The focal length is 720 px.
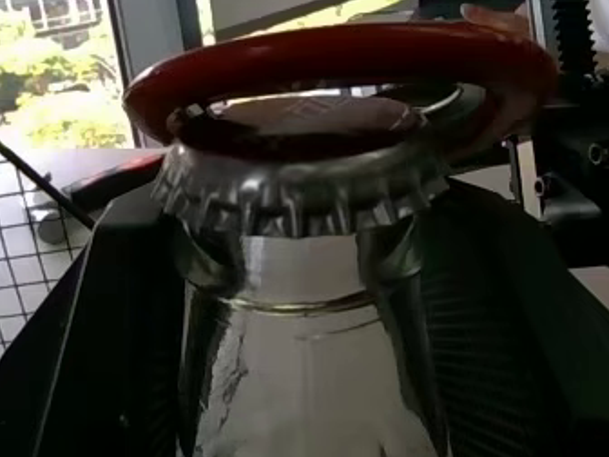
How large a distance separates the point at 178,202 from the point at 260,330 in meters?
0.017

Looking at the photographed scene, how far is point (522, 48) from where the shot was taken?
0.062 meters

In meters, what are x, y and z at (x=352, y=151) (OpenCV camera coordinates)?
(0.005, -0.008, 0.072)

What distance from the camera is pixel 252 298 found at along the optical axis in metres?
0.078

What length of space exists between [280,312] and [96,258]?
0.79 inches

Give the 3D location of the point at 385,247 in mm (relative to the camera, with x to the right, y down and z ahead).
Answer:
(8, 2, 76)

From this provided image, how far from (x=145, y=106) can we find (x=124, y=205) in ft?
0.056

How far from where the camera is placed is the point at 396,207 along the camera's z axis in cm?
7.3

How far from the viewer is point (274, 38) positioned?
0.207 ft

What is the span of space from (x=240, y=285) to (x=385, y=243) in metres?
0.016

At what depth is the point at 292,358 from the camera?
0.081m

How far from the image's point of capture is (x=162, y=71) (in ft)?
0.216

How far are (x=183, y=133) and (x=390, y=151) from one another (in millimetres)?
21

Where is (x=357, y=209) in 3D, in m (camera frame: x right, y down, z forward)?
(0.005, -0.002, 0.071)

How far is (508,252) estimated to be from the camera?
0.077 m

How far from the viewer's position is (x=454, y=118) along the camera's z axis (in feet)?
0.252

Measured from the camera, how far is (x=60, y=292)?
0.240 feet
